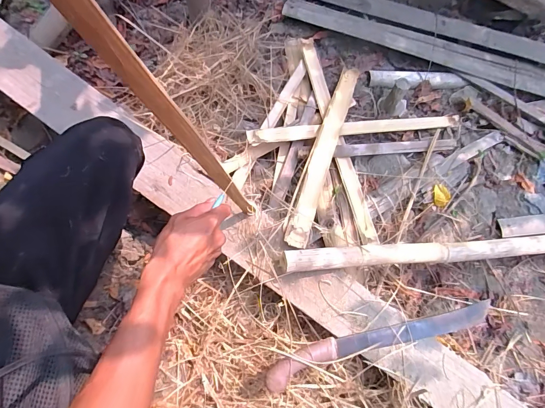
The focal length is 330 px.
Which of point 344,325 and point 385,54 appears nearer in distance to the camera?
point 344,325

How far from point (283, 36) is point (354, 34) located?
0.196 meters

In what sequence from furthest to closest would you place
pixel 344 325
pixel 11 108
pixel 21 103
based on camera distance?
1. pixel 11 108
2. pixel 21 103
3. pixel 344 325

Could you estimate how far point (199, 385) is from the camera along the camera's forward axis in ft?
2.138

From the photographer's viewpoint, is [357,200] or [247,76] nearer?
[357,200]

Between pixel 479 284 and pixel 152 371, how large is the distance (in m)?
0.717

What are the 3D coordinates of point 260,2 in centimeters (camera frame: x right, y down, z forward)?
(-3.6, -59.0, 96.6)

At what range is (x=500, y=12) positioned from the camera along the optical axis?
98.2 centimetres

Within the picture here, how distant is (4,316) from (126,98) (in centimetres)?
62.9

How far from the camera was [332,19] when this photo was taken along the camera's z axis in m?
0.928

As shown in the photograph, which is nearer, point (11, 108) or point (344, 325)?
point (344, 325)

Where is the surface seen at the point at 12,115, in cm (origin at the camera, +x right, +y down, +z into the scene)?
(-65.8, -22.4, 83.7)

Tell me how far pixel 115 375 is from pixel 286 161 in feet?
1.897

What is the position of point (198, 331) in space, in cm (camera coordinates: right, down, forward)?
(-15.1, 26.2, 67.8)

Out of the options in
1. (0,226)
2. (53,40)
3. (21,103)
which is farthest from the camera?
(53,40)

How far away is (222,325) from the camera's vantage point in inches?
26.25

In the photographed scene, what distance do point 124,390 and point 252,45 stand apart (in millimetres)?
800

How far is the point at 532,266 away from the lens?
74.9 centimetres

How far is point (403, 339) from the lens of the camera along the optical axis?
57.9 cm

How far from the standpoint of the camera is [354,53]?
93.4 centimetres

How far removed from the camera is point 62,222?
415 mm

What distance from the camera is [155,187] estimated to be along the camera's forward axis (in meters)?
0.621

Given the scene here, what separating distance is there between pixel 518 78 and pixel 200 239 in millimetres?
982
